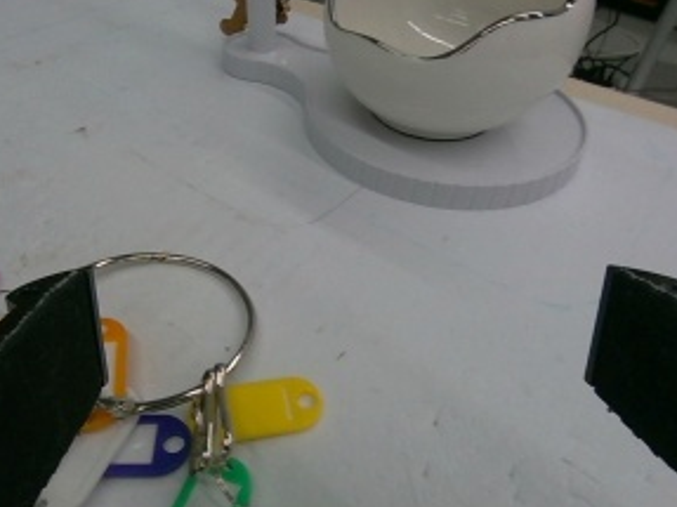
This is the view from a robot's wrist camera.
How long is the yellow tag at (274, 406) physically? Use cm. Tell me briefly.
Measured along its longest side, the yellow tag at (274, 406) is about 3.4 centimeters.

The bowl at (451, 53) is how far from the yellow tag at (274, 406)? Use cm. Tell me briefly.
The 3D distance between the yellow tag at (274, 406) and the bowl at (451, 53) comes to 16.9 centimeters.

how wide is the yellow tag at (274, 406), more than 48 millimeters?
No.

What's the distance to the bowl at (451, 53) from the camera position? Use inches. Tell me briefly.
Along the camera's viewing axis, the bowl at (451, 53) is 8.9 inches out.

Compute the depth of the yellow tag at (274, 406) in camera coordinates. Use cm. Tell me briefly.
The yellow tag at (274, 406) appears at a camera distance of 18.1 centimeters.

